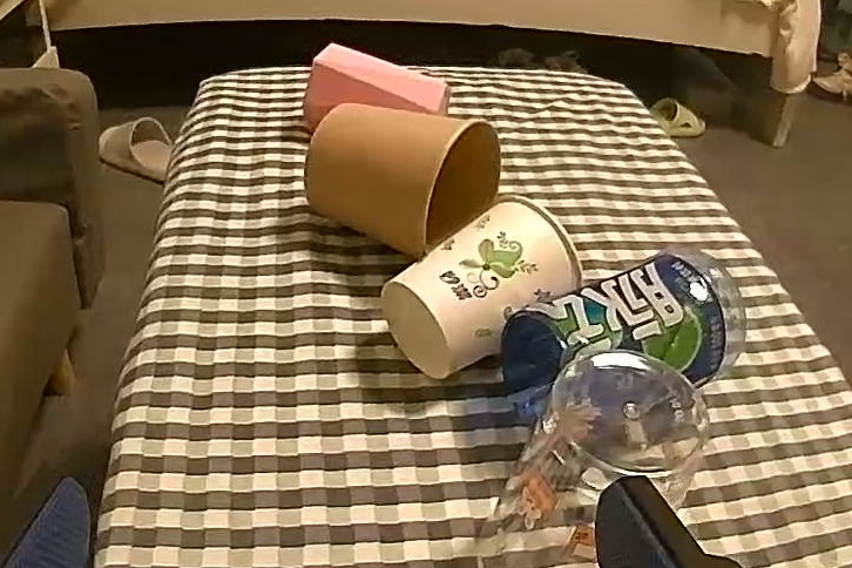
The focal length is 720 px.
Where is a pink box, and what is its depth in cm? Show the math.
Pixel: (377, 80)
Opposite edges: (309, 88), (426, 75)
Span in pixels = sqrt((426 - 309)^2 + (88 - 75)^2) = 118 px
Actual span: about 8.4 cm
Distance = focal length * actual span / span in pixels = 720 * 8.4 / 118 = 51.3 cm
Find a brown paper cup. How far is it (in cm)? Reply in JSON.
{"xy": [400, 177], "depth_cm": 37.3}
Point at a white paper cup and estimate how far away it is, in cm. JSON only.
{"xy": [480, 289], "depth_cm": 32.4}
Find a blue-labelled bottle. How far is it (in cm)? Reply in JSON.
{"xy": [627, 324], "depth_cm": 29.1}
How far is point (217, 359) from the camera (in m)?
0.358
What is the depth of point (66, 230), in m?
0.861
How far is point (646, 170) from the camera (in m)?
0.514
